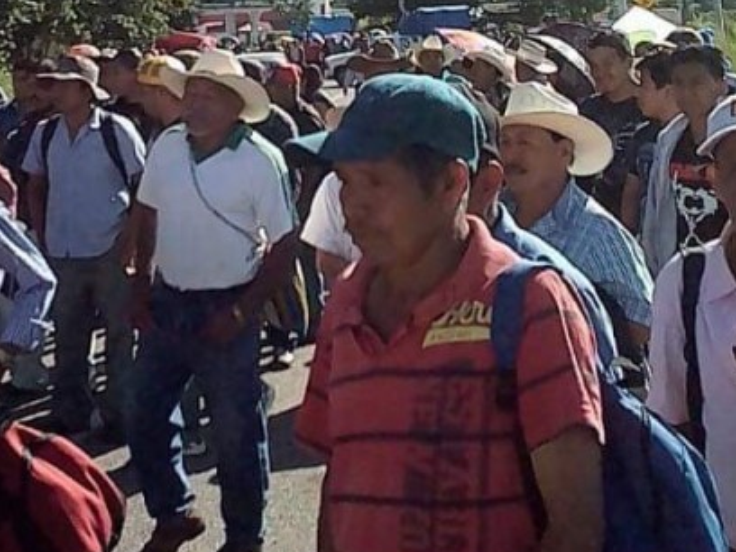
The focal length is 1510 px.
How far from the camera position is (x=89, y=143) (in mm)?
7195

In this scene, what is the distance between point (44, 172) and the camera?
291 inches

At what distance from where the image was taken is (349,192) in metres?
2.31

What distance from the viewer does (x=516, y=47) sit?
36.6ft

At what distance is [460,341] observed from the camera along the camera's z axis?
2187mm

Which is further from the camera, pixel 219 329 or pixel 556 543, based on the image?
pixel 219 329

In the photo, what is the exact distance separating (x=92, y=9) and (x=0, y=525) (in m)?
24.6

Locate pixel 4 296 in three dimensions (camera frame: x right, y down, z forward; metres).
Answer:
(-1.13, 0.06, 4.64)

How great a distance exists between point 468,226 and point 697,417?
90cm

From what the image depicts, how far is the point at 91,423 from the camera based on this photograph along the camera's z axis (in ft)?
24.4

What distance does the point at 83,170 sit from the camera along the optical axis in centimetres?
716

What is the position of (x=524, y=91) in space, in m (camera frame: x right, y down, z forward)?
(0.44, -0.52, 4.38)

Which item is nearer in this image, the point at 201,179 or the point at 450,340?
the point at 450,340

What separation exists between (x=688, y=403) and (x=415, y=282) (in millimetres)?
988

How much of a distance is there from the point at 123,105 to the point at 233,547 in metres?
4.70

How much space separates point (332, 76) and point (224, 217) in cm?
1641

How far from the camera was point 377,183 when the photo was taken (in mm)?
2285

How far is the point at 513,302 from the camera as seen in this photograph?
2.19 meters

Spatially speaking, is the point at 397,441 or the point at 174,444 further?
the point at 174,444

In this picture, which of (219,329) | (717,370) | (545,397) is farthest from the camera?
(219,329)

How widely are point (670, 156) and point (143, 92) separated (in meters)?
3.66

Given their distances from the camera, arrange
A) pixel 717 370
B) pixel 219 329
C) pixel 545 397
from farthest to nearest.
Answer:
pixel 219 329 > pixel 717 370 > pixel 545 397

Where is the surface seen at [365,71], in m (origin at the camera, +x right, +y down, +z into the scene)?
(-0.02, -1.43, 10.75)
